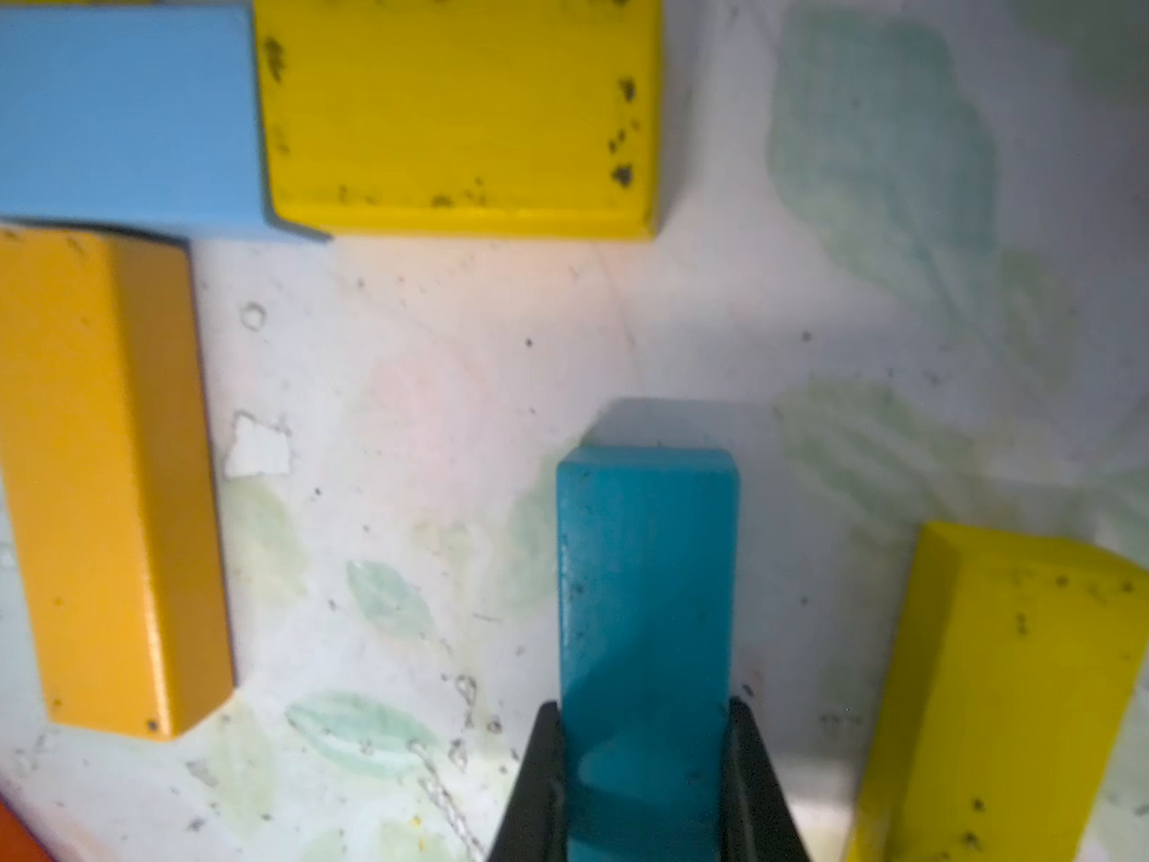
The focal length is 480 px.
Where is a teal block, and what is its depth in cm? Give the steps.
Position in the image: (645, 504)
Edges: (561, 654), (729, 654)
Apparent span = 729 − 561 = 168 px
True span ≈ 2.8 cm
Distance = focal length × true span / apparent span = 480 × 2.8 / 168 = 8.0 cm
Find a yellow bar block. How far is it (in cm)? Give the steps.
Position in the image: (468, 115)
Edges: (263, 118), (659, 118)
Apparent span = 659 − 263 = 396 px
True span ≈ 5.9 cm
Distance = focal length × true span / apparent span = 480 × 5.9 / 396 = 7.2 cm
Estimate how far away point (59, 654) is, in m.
0.10
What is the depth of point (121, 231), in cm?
8.5
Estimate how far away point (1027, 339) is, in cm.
8.0
